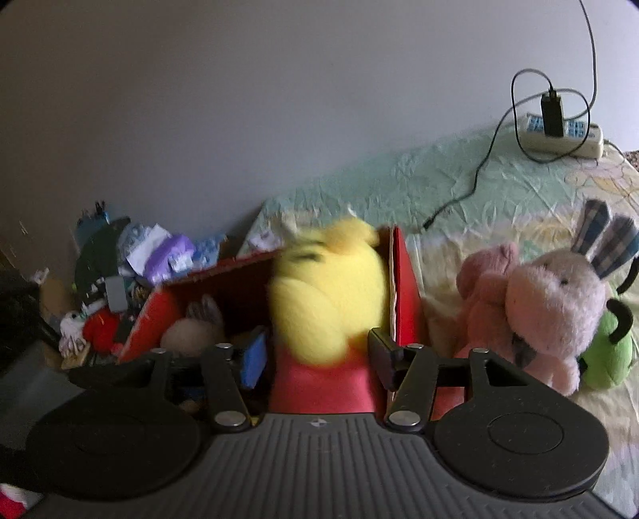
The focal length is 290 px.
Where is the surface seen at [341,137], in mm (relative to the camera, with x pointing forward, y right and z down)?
(591, 45, -255)

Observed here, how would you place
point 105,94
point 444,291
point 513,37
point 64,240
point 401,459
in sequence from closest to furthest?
point 401,459, point 444,291, point 513,37, point 105,94, point 64,240

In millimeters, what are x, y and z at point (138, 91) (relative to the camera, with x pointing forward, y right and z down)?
(545, -444, -411)

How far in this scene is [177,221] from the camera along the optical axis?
0.82 m

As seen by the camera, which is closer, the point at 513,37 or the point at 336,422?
the point at 336,422

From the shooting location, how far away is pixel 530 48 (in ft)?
1.19

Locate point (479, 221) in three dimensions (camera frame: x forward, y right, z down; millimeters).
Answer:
(359, 214, -50)

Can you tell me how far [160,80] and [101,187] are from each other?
0.45 metres

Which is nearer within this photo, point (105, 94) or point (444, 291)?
point (444, 291)

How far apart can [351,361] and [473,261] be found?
0.18 metres

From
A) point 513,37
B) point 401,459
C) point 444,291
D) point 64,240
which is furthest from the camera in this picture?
point 64,240

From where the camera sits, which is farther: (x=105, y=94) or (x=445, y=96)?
(x=105, y=94)

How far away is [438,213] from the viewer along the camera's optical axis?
0.41m

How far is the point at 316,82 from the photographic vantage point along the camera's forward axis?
0.52 metres

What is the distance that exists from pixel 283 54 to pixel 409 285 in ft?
1.69

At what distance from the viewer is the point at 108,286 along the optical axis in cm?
56.8

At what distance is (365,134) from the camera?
0.58m

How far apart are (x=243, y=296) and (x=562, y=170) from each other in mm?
501

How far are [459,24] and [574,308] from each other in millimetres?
539

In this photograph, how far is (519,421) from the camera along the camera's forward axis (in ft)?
0.16

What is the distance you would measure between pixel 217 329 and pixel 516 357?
0.29 metres

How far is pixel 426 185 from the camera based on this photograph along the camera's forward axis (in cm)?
47.3

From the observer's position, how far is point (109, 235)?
2.137 ft
